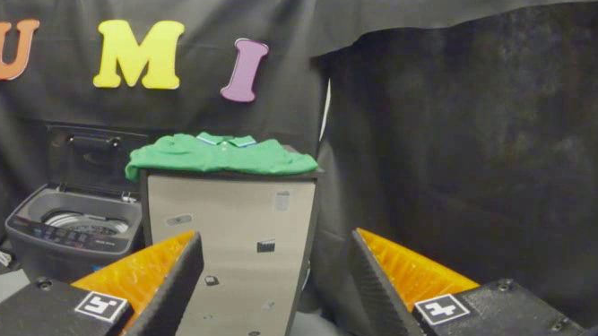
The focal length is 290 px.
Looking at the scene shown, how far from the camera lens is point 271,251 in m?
0.66

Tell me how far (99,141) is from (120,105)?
354 millimetres

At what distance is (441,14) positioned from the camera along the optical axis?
1.703ft

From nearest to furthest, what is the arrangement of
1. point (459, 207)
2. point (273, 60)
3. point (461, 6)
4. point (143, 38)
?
point (461, 6)
point (459, 207)
point (143, 38)
point (273, 60)

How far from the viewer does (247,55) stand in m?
1.09

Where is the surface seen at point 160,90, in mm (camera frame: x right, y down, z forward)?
(-550, -337, 1008)

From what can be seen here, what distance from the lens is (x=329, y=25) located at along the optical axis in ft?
3.25

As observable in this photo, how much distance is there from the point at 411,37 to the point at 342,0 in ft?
1.28

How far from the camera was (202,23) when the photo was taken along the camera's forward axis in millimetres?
973

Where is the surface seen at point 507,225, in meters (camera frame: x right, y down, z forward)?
(0.451, 0.167, 0.496)

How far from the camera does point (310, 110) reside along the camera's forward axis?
1.18 metres

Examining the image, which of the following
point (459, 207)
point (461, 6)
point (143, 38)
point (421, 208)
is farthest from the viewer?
point (143, 38)

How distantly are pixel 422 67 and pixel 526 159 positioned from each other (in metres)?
0.40

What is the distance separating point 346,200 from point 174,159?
2.401ft

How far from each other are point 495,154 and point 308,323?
1203mm

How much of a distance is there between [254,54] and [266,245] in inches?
34.67

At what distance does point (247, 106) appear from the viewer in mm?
1170

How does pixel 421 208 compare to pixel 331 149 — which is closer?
pixel 421 208

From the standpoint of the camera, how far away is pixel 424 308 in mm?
78

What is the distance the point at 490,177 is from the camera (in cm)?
53.6

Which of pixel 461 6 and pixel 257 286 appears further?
pixel 257 286

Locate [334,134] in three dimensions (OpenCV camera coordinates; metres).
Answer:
(0.144, -0.150, 1.147)

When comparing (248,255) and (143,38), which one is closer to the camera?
(248,255)
